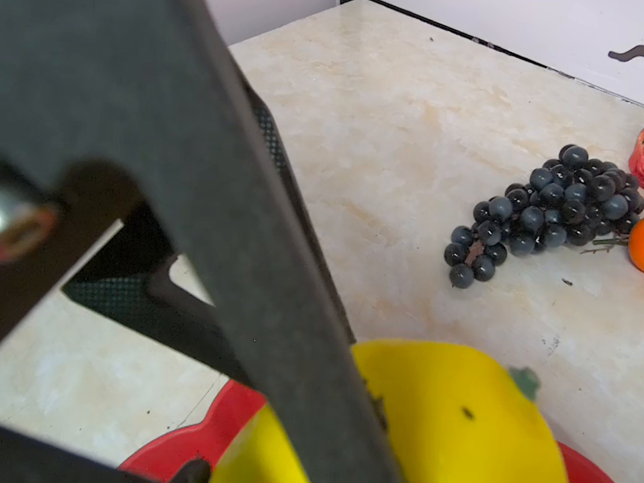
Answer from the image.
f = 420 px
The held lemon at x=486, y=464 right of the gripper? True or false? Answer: true
